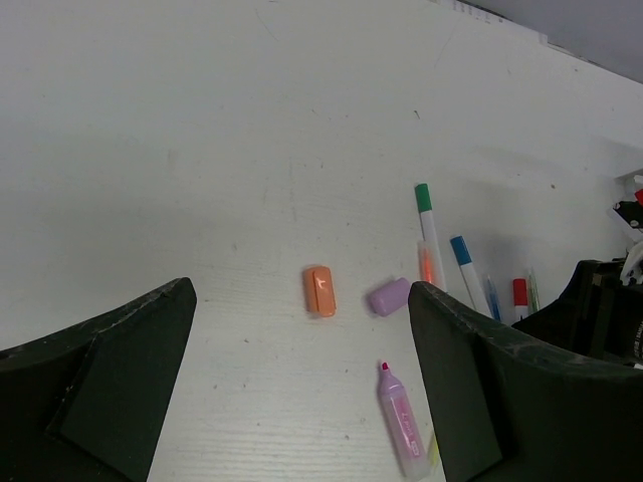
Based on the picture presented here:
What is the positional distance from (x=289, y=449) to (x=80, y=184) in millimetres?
275

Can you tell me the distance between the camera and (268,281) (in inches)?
13.72

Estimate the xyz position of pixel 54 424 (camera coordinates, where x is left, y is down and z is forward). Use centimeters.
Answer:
(4.8, 3.3, 7.2)

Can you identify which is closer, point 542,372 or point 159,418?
point 542,372

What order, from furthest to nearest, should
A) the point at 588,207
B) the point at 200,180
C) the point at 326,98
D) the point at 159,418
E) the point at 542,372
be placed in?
the point at 588,207 → the point at 326,98 → the point at 200,180 → the point at 159,418 → the point at 542,372

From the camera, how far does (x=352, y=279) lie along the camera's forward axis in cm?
37.5

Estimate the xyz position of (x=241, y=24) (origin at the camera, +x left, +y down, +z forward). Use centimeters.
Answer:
(7.3, -22.3, 39.7)

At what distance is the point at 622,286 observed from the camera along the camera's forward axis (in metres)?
0.306

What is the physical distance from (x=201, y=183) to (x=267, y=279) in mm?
103

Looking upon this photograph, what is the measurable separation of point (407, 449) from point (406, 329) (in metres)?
0.105

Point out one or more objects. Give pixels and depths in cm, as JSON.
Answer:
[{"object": "purple eraser", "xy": [388, 297], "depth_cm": 36.6}, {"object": "orange eraser", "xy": [319, 291], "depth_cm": 34.8}]

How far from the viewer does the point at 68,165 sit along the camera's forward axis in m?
0.315

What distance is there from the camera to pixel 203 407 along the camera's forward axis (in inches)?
12.18

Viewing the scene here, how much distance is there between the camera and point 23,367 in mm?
67

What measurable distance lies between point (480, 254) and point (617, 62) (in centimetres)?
46.6

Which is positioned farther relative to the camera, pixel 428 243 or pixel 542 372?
pixel 428 243

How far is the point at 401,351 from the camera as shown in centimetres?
37.6

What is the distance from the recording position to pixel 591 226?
1.648ft
